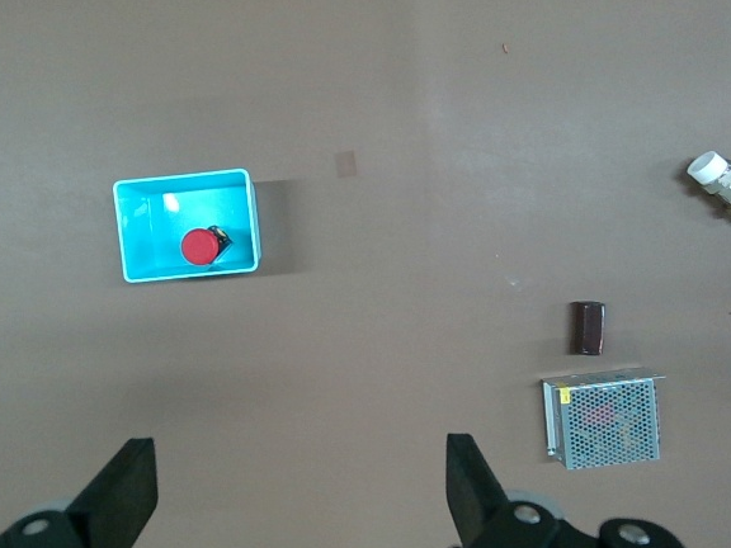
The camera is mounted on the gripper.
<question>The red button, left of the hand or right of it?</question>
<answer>Left.</answer>
